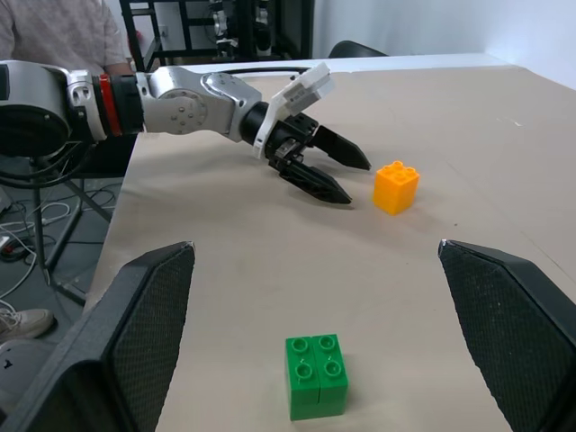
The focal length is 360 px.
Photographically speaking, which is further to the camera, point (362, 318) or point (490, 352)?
point (362, 318)

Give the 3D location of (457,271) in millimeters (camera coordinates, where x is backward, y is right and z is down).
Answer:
(-93, 46, 14)

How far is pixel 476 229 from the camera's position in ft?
1.108

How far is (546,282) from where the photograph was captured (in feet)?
0.231

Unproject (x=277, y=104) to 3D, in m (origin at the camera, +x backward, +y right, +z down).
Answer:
(-0.353, -0.006, -0.111)

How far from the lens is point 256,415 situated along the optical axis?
21.1 cm

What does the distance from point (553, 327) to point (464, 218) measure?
1.046ft

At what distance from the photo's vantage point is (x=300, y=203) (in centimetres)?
37.0

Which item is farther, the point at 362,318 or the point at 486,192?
the point at 486,192

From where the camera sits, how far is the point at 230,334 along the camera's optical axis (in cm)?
25.5

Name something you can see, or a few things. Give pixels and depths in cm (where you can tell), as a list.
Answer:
- green cube [316,374]: 19.3 cm
- person [55,36]

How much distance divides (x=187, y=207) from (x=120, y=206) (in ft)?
0.235

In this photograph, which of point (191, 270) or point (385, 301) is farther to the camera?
point (385, 301)

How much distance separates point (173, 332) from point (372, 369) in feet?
0.605

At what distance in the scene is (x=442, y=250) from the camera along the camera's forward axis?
0.334 feet

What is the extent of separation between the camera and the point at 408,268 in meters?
0.300

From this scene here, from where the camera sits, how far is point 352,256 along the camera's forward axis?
0.312 m

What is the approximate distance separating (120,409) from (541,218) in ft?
1.344
